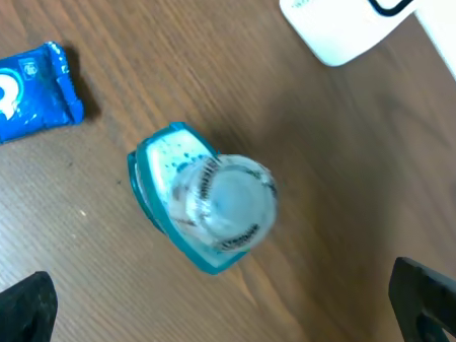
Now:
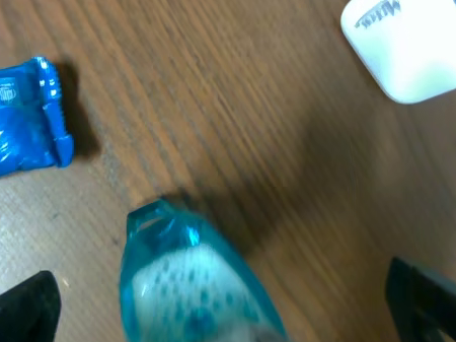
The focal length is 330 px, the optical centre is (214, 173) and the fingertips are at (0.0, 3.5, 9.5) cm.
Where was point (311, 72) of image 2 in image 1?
[260, 46]
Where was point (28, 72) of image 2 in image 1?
[43, 54]
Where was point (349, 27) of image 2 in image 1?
[286, 8]
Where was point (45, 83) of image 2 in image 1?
[56, 62]
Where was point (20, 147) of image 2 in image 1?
[44, 110]
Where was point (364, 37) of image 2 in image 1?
[298, 15]
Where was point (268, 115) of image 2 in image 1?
[228, 79]
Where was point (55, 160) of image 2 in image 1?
[70, 119]
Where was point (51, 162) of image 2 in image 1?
[67, 121]
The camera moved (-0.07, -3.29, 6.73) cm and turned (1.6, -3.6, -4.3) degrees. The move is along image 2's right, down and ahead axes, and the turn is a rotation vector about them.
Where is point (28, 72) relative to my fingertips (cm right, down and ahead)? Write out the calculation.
Same point in image 1: (43, 54)
Lens distortion: small
With the camera's turn undone = (43, 54) rotated by (-1.6, 3.6, 4.3) degrees = (79, 56)
Shift in x = 79 - 28 = 51 px
Pixels from centre = 79 - 214 = -135 px
Depth = (focal length × move right - pixels from centre × move ahead) / shift = (330 × (-0.07) - (-135) × 6.73) / 51 = (-23.1 - (-908.55)) / 51 = 885.45 / 51 = 17.4 cm
Right of the camera = (x - centre x) × depth / focal length = (28 - 214) × 17.4 / 330 = -9.8 cm
Down from the camera = (y - centre y) × depth / focal length = (72 - 173) × 17.4 / 330 = -5.3 cm
Offset = (right, down, depth) - fingertips = (-9.8, -5.3, 17.4) - (0.0, 3.5, 9.5) = (-9.8, -8.8, 7.9) cm
Between the fingers? no
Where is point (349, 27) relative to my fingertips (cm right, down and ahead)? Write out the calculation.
Same point in image 1: (286, 8)
Lens distortion: small
With the camera's turn undone = (286, 8) rotated by (-1.6, 3.6, 4.3) degrees = (319, 23)
Shift in x = 319 - 349 = -30 px
Pixels from centre = 319 - 214 = 105 px
Depth = (focal length × move right - pixels from centre × move ahead) / shift = (330 × (-0.07) - 105 × 6.73) / (-30) = (-23.1 - 706.65) / (-30) = -729.75 / (-30) = 24.3 cm
Right of the camera = (x - centre x) × depth / focal length = (349 - 214) × 24.3 / 330 = 9.9 cm
Down from the camera = (y - centre y) × depth / focal length = (27 - 173) × 24.3 / 330 = -10.8 cm
Offset = (right, down, depth) - fingertips = (9.9, -10.8, 24.3) - (0.0, 3.5, 9.5) = (9.9, -14.3, 14.8) cm
Between the fingers? no
